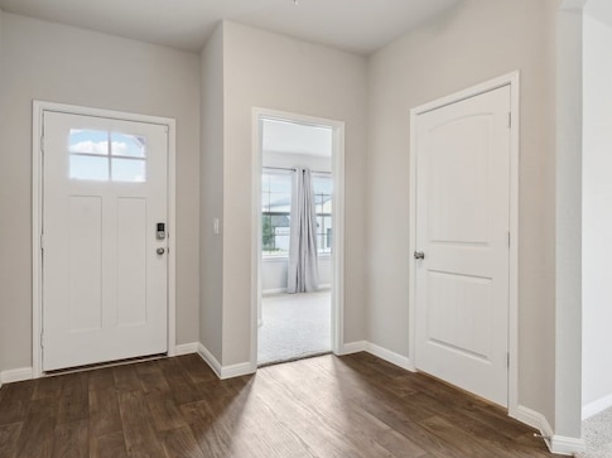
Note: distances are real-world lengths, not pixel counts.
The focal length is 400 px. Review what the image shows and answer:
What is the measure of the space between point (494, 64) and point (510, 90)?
8.6 inches

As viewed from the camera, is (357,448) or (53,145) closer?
(357,448)

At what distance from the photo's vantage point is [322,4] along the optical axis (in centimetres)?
276

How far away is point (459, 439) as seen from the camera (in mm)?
2083

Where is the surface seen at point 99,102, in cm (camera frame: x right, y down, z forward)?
(-163, -100, 324)

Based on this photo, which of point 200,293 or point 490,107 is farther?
point 200,293

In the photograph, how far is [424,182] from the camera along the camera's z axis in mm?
2971

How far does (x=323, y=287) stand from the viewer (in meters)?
7.26

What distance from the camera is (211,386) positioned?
112 inches

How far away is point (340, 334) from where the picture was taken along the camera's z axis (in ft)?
11.4

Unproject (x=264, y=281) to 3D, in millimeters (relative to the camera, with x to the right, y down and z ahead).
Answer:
(-695, 901, 6839)

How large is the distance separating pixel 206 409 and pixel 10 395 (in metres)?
1.37

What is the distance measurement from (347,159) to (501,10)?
157cm

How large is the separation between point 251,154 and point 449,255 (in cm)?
164

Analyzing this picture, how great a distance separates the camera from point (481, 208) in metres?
2.53

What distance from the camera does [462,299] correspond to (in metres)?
2.68

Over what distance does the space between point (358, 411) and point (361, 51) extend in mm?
2886

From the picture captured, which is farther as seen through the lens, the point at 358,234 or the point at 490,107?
the point at 358,234

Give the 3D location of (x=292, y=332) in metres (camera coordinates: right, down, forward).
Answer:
(-0.14, 1.09, 4.23)

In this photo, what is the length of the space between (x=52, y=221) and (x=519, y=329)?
3.32 m

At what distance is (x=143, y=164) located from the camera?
3.40 meters

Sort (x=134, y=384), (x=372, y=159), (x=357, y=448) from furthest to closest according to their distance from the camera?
(x=372, y=159)
(x=134, y=384)
(x=357, y=448)

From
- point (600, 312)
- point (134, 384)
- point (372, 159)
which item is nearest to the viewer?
point (600, 312)
